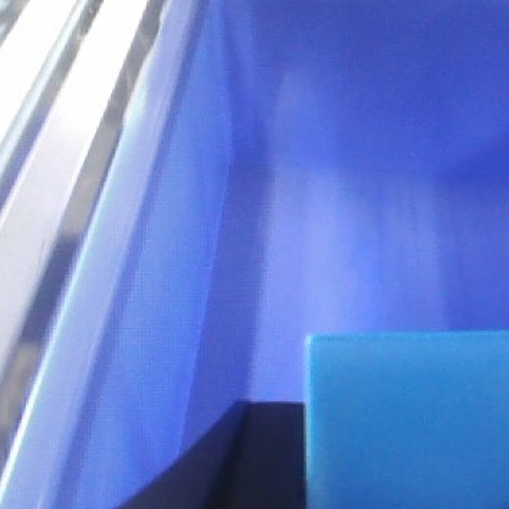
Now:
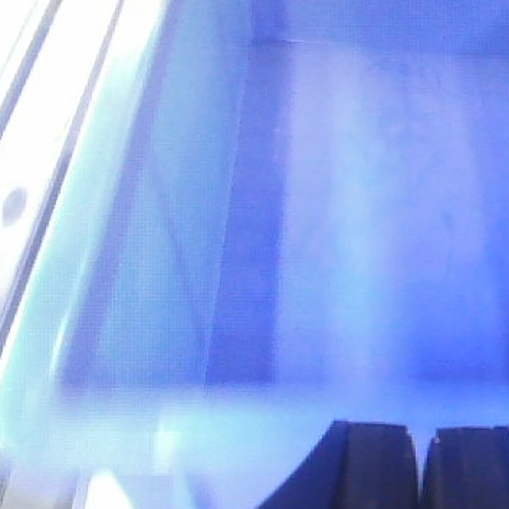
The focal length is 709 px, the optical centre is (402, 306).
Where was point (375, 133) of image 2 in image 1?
[349, 263]
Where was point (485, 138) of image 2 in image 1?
[456, 272]
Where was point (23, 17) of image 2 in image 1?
[2, 126]
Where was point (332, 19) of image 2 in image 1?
[312, 143]
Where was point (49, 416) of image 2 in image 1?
out of view
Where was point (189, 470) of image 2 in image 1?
out of view
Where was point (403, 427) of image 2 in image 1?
on the gripper
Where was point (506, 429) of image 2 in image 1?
on the gripper
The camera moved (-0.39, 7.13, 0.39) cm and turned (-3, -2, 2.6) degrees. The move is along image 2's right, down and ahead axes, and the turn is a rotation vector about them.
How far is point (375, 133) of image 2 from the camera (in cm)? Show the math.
Same point in image 1: (349, 263)
Lens distortion: small
With the camera's turn undone = (349, 263) rotated by (3, 2, -2.6) degrees = (371, 228)
Disparity in y = 228 - 133 = 95 px
Pixels from centre = 228 - 306 = -78 px
Depth = (focal length * move down - pixels from centre * move ahead) / disparity = (709 * 7.13 - (-78) * 0.39) / 95 = (5055.17 - (-30.42)) / 95 = 5085.59 / 95 = 53.5 cm
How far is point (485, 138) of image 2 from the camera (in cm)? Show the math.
Same point in image 1: (456, 272)
Lens distortion: small
With the camera's turn undone = (456, 272) rotated by (3, 2, -2.6) degrees = (479, 231)
Disparity in y = 231 - 138 = 93 px
Pixels from centre = 231 - 306 = -75 px
Depth = (focal length * move down - pixels from centre * move ahead) / disparity = (709 * 7.13 - (-75) * 0.39) / 93 = (5055.17 - (-29.25)) / 93 = 5084.42 / 93 = 54.7 cm
